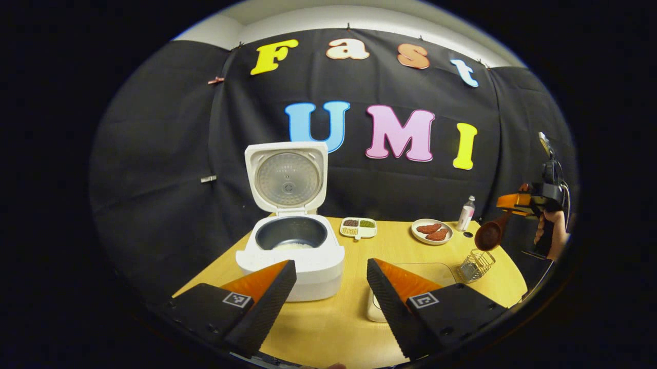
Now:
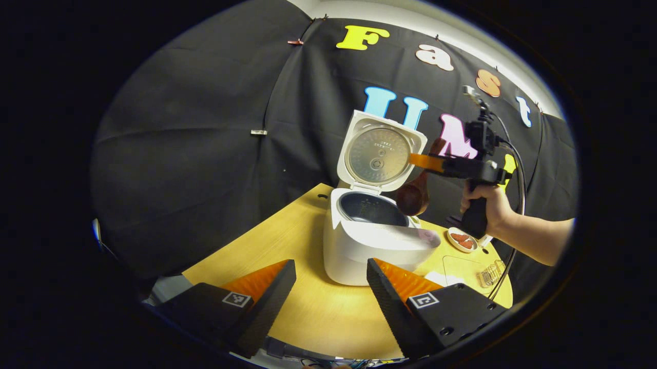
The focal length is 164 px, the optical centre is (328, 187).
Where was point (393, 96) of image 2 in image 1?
[312, 107]
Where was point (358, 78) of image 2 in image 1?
[277, 100]
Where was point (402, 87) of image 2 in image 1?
[319, 95]
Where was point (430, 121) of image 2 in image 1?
[357, 119]
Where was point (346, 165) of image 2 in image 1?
[262, 197]
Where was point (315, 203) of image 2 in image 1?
hidden
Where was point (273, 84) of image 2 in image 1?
[207, 130]
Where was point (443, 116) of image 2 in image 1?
[370, 108]
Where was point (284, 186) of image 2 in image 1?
[248, 219]
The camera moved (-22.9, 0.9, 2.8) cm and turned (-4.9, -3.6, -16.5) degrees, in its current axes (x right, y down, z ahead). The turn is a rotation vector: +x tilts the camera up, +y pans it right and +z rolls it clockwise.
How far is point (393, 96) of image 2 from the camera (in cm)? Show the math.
In image 1: (312, 107)
Lens distortion: too large to triangulate
Depth by eye ≈ 67.9 cm
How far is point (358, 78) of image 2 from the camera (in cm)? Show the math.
In image 1: (277, 100)
Lens distortion: too large to triangulate
Depth by eye ≈ 69.0 cm
